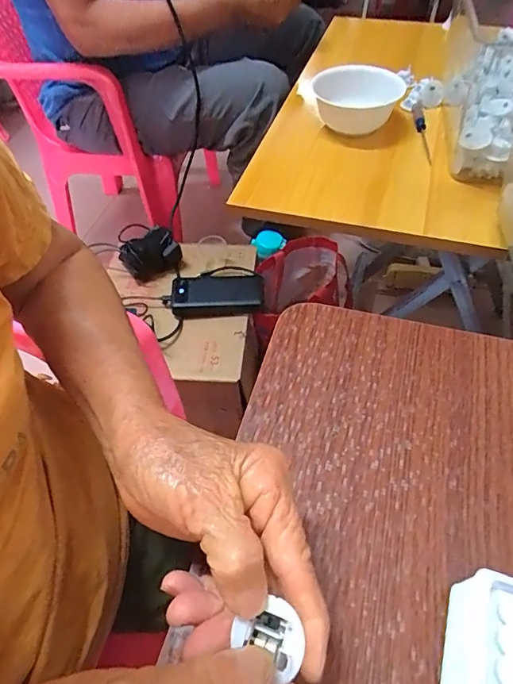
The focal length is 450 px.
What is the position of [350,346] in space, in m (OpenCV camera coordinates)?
(0.072, 0.003, 0.345)

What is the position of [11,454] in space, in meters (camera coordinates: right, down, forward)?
(-0.129, 0.059, 0.238)

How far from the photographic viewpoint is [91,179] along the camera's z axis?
145.3 cm

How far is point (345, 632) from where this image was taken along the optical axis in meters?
0.229

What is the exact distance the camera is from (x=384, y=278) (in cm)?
112.7

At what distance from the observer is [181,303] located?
756 mm

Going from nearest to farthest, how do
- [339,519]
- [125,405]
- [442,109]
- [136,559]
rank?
[125,405]
[339,519]
[136,559]
[442,109]

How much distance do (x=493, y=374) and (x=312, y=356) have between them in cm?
12.8

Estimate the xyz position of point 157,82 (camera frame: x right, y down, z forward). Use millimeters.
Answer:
(-172, -453, 788)

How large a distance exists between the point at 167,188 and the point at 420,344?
2.597 feet

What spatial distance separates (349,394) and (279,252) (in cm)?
58.8

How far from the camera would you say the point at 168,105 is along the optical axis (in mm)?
810

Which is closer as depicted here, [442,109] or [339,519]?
[339,519]

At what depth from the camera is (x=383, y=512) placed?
0.874 feet

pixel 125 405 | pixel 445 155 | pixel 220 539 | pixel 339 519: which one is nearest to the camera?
pixel 220 539

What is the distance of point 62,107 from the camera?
87.1 centimetres

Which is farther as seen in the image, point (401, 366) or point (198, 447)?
point (401, 366)

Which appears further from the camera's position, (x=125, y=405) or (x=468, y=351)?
(x=468, y=351)

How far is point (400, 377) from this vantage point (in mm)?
326

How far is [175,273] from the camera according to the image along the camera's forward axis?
813 millimetres

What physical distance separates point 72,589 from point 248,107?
684mm

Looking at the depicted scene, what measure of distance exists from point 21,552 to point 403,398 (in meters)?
0.252

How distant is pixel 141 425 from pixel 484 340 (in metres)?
0.259
